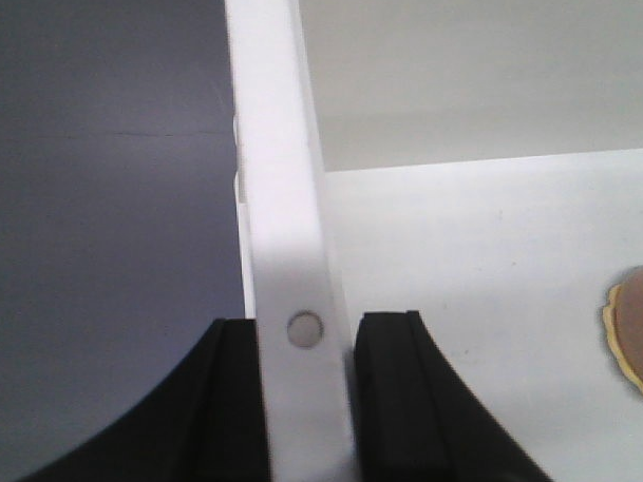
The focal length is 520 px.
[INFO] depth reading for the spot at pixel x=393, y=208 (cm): 34.1
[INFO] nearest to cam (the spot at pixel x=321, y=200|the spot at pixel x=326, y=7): spot at pixel x=321, y=200
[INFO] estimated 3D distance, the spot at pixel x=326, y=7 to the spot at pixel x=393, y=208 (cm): 17.3
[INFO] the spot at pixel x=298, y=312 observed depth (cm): 8.4
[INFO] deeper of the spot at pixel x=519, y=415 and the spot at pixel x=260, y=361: spot at pixel x=519, y=415
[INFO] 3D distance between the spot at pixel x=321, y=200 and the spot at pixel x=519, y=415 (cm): 26.9
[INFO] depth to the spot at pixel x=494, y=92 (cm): 27.8
